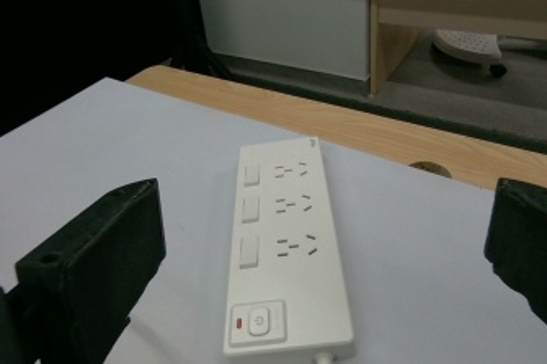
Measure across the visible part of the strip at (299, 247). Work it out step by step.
Actual size ≈ 8.6 cm
Opposite edges: (231, 246), (338, 248)
Apparent size = √((338 - 231)² + (248 - 246)²) = 107 px
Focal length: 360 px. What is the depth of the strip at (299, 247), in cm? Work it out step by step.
Depth = focal length · actual size / apparent size = 360 · 8.6 / 107 = 28.9 cm
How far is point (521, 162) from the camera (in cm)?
37.0
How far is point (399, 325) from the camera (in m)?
0.246
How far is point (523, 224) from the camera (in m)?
0.081
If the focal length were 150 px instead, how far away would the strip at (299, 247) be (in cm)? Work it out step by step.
Depth = focal length · actual size / apparent size = 150 · 8.6 / 107 = 12.1 cm
